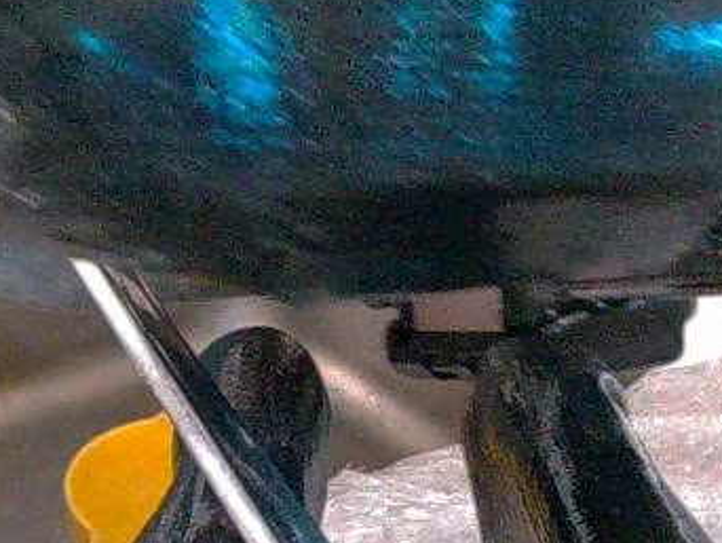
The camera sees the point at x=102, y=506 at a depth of fifteen inches.
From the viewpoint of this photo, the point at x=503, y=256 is three inches away.
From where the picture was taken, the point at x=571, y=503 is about three inches away.
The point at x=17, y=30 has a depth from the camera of two inches.
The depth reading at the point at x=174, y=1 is two inches.
